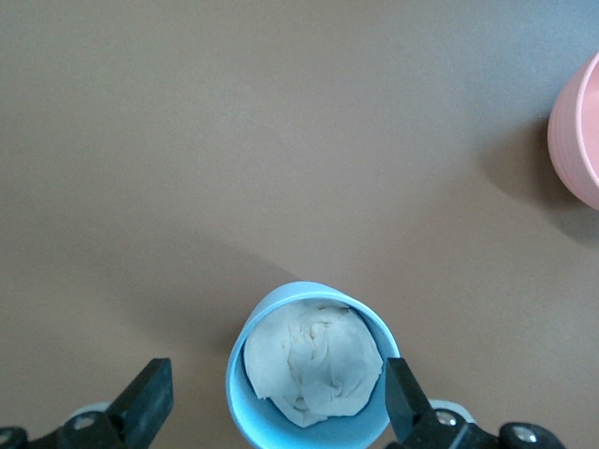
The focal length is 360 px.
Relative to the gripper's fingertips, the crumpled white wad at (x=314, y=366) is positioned 0.02 meters to the right, 0.01 meters down and 0.02 meters forward.
